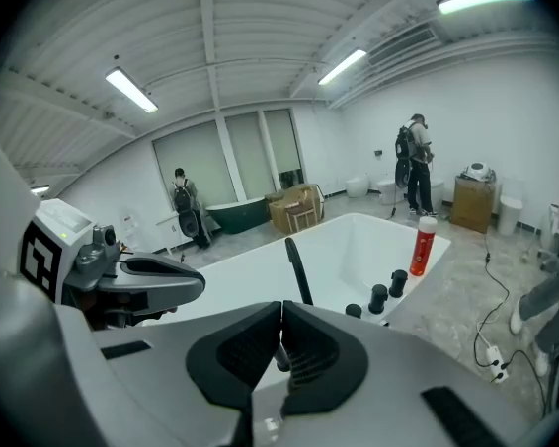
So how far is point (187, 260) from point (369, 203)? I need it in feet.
12.9 feet.
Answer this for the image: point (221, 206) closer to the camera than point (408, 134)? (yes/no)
No.
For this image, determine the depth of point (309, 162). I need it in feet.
12.5 feet.
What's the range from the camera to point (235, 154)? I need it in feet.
11.0 feet.
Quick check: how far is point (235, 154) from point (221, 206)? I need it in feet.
4.5 feet.
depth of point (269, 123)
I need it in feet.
11.1 feet.
